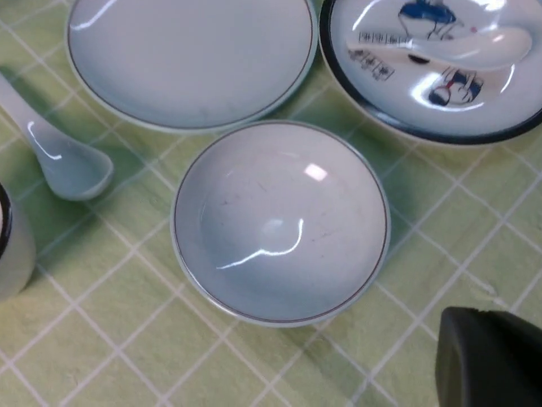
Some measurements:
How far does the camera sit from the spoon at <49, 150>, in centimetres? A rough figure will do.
34

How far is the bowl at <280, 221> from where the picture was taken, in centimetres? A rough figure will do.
34

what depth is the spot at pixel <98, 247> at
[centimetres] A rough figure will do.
33

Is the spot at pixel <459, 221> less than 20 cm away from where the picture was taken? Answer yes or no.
No.

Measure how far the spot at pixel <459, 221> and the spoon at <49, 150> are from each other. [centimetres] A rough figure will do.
28

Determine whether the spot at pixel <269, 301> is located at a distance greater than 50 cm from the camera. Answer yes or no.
No.

